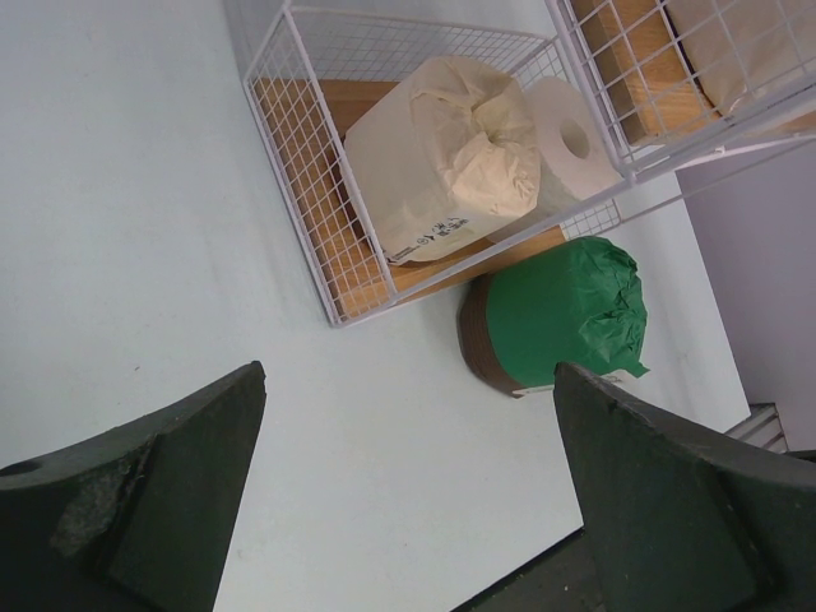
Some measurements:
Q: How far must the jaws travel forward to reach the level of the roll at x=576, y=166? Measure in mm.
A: It's 257 millimetres.
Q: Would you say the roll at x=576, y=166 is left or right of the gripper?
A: Right, I think.
